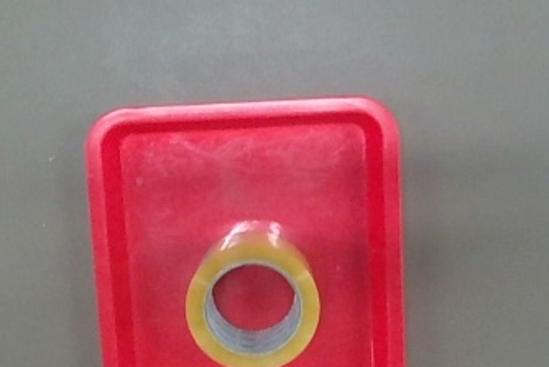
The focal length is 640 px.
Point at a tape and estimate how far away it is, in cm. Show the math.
Position in the image: (237, 348)
Edge pixels: (209, 251), (296, 356)
Span in the image = sqrt((296 - 209)^2 + (356 - 251)^2) = 136 px
Actual span: about 11.5 cm
Distance from the camera = focal length * actual span / span in the image = 640 * 11.5 / 136 = 54.1 cm
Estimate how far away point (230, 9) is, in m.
0.553
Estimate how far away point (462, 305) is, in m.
0.582
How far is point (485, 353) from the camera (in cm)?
58.6
